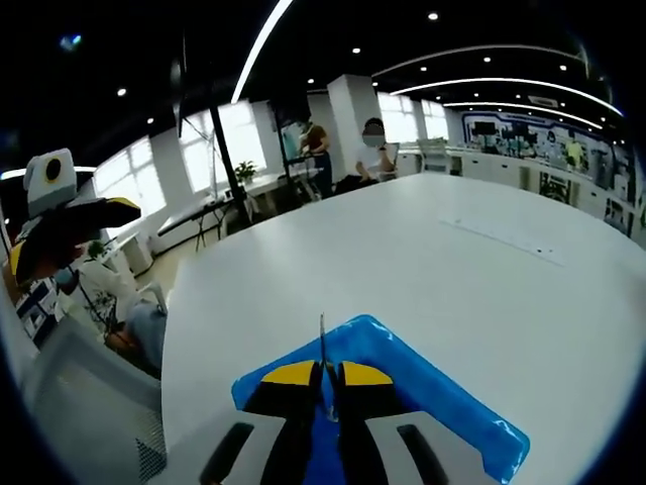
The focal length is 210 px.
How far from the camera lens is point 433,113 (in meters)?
4.85

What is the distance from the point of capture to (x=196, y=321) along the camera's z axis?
278mm

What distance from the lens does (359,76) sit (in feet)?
9.16

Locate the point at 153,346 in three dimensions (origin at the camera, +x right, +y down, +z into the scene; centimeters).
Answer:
(-61.1, 31.0, 52.8)

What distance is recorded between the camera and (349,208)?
611 millimetres

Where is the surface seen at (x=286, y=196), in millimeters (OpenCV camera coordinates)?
(-509, -798, 2629)

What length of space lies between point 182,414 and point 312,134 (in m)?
2.48

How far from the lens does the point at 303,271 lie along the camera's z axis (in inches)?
13.82

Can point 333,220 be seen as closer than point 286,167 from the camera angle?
Yes

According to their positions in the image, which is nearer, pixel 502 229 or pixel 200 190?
pixel 502 229

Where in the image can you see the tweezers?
(323, 347)

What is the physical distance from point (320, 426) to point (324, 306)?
0.500 ft

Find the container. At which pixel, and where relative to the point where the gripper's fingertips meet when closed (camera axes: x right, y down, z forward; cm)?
(444, 404), offset (7.2, 3.1, -2.9)

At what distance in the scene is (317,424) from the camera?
0.13 metres

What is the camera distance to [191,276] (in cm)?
42.9

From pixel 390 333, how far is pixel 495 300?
0.17 m

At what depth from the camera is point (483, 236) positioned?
326 millimetres

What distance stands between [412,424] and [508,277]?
0.29 m

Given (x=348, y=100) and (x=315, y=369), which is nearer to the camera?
(x=315, y=369)
